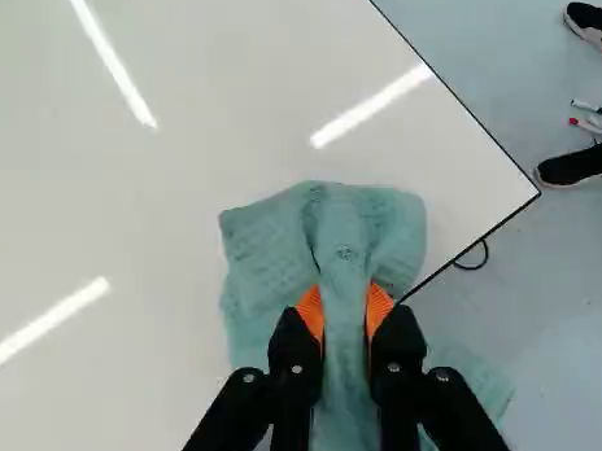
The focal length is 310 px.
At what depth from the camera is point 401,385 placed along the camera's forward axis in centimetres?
11.2

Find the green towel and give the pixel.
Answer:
(266,245)

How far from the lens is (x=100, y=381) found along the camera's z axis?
247 millimetres

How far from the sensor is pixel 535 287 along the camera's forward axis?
0.91 meters

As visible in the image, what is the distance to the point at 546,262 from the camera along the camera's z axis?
0.92m

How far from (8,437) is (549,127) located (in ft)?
4.79

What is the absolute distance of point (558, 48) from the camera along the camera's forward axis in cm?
108.8

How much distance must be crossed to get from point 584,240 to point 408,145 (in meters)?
1.09

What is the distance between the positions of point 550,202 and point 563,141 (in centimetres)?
24.6

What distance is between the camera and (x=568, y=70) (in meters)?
1.06

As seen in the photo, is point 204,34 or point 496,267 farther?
point 496,267

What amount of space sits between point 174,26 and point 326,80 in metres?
0.15

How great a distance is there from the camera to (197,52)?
0.992 feet

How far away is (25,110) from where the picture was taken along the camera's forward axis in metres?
0.31

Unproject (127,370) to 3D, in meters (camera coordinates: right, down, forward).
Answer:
(-0.129, 0.110, 0.246)

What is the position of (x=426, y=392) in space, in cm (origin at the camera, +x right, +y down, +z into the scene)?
(4.8, 6.5, 11.1)

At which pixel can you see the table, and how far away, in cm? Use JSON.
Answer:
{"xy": [110, 218], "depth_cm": 27.8}

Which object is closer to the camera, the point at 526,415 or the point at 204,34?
the point at 204,34
